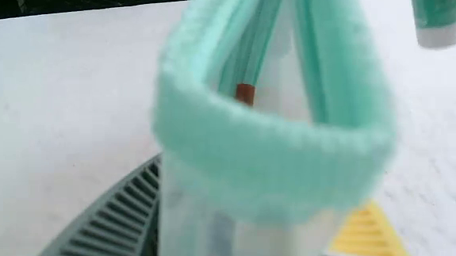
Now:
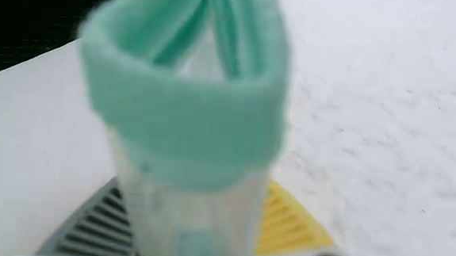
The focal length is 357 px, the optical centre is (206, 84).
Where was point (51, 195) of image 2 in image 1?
[100, 141]
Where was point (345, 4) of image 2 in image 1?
[419, 50]
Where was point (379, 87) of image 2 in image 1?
[434, 143]
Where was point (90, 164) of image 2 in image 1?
[140, 124]
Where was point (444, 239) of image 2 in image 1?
out of view
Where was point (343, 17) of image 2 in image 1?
[415, 62]
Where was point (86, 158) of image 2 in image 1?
[137, 118]
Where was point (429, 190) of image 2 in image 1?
out of view
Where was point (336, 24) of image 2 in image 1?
[406, 67]
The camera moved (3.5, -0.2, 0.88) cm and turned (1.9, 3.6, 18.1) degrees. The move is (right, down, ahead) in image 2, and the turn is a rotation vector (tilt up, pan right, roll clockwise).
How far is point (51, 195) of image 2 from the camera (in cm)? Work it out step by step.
In image 1: (100, 141)
Lens distortion: small
With the camera's turn undone = (100, 141) rotated by (-1.9, -3.6, -18.1) degrees = (100, 189)
Disparity in x = 100 - 51 = 49 px
Pixels from centre = 100 - 206 = -106 px
Depth = (focal length * move right - pixels from centre * move ahead) / disparity = (357 * 3.5 - (-106) * 0.88) / 49 = (1249.5 - (-93.28)) / 49 = 1342.78 / 49 = 27.4 cm
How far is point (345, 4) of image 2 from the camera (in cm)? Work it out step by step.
In image 1: (419, 50)
Lens distortion: small
With the camera's turn undone = (419, 50) rotated by (-1.9, -3.6, -18.1) degrees = (371, 4)
Disparity in x = 371 - 345 = 26 px
Pixels from centre = 371 - 206 = 165 px
Depth = (focal length * move right - pixels from centre * move ahead) / disparity = (357 * 3.5 - 165 * 0.88) / 26 = (1249.5 - 145.2) / 26 = 1104.3 / 26 = 42.5 cm
